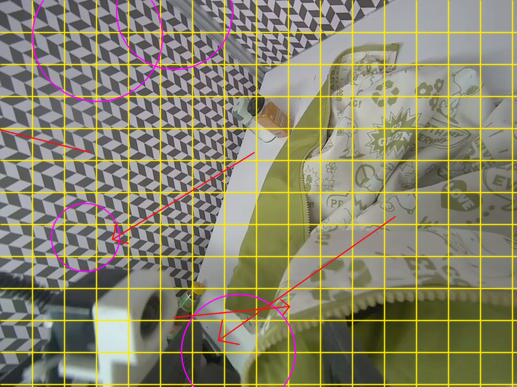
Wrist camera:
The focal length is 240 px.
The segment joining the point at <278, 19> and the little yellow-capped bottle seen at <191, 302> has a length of 0.70 m.
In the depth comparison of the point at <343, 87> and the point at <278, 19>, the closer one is the point at <343, 87>.
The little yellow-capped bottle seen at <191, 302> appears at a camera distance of 0.60 m.
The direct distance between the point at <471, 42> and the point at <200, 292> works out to 0.66 m.
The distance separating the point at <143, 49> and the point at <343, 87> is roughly 0.51 m.
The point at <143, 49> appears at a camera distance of 0.60 m.
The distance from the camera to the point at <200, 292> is 0.61 m.
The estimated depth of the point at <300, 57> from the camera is 0.60 m.
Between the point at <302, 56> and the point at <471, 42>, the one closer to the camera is the point at <471, 42>.
